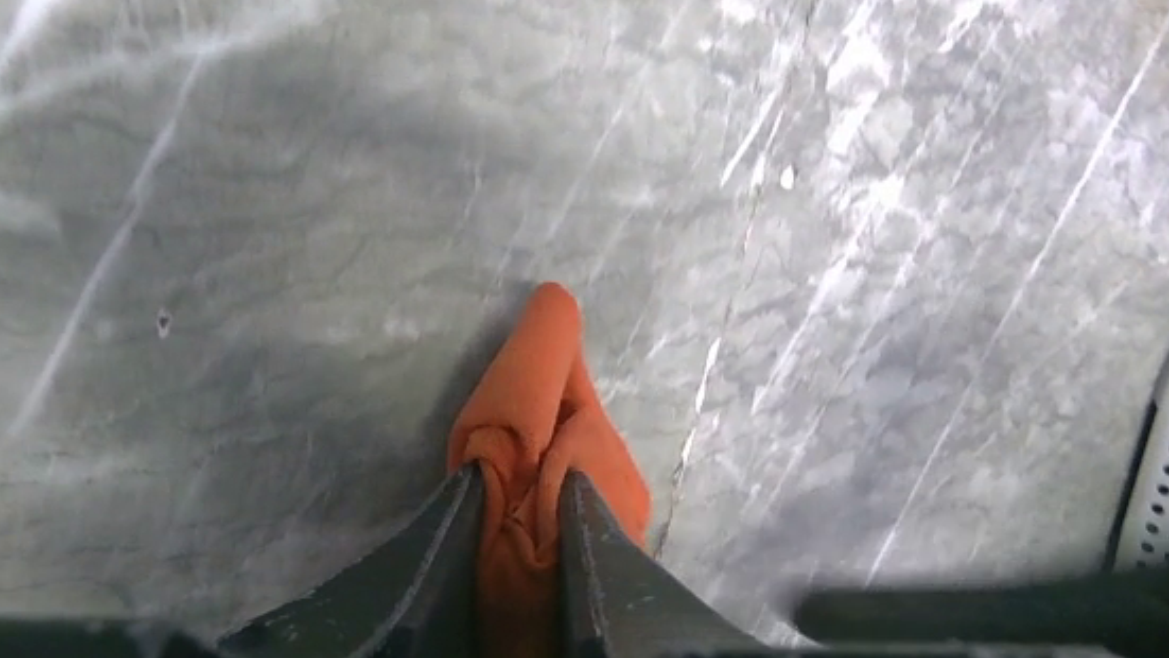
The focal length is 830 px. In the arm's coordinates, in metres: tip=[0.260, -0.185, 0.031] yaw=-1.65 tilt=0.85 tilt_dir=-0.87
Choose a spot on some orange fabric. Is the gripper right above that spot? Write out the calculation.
Orange fabric: at (533, 425)
Going straight down, the gripper lands at: (462, 449)
Error right in the image ≈ -0.002 m
Error up in the image ≈ 0.013 m
Image right, in the arm's axes = (cos(yaw), sin(yaw)) = (cos(-1.65), sin(-1.65)) = (-0.079, -0.997)
Image up, in the arm's axes = (-sin(yaw), cos(yaw)) = (0.997, -0.079)
Move = error right × image right + error up × image up = -0.002 × (-0.079, -0.997) + 0.013 × (0.997, -0.079) = (0.013, 0.001) m
Goal = tip + move = (0.260, -0.185) + (0.013, 0.001) = (0.273, -0.184) m
Length of the move = √(0.013² + 0.001²) = 0.013 m
Lined up (within 0.02 m)? 0.013 < 0.02, so yes
